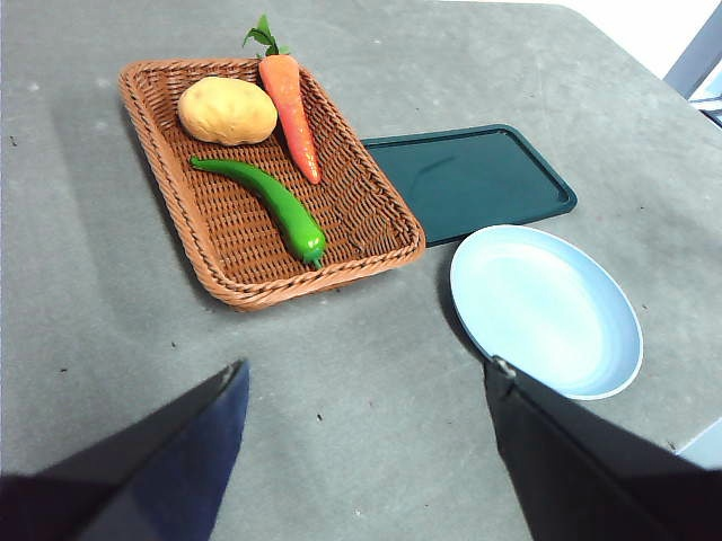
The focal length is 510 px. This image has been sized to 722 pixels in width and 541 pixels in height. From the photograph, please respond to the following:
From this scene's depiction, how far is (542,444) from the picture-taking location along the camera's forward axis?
0.325ft

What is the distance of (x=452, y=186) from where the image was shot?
1.963 feet

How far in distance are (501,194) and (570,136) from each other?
22.4 cm

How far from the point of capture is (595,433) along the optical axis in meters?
0.090

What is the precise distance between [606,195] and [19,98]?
2.247ft

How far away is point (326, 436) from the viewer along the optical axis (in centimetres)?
37.7

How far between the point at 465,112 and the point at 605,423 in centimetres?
67.8

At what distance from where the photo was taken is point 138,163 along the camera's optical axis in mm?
487

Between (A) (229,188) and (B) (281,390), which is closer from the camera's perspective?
(B) (281,390)

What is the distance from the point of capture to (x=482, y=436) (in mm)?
413

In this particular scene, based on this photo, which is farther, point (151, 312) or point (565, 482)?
point (151, 312)

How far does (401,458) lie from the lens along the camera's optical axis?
0.383 meters

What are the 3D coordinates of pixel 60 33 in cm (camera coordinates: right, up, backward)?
(-34.6, 26.7, -57.4)

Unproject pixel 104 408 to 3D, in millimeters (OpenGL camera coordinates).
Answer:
(-178, -92, -345)

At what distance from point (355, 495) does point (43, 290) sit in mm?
275

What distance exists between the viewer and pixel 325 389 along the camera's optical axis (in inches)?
15.73

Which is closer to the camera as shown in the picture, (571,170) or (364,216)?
(364,216)

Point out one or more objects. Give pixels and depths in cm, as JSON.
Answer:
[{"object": "carrot", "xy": [290, 102], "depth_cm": 51.3}, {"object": "pepper", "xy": [296, 222], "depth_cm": 44.0}, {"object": "yellow-orange oval fruit", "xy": [227, 111], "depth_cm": 47.8}]
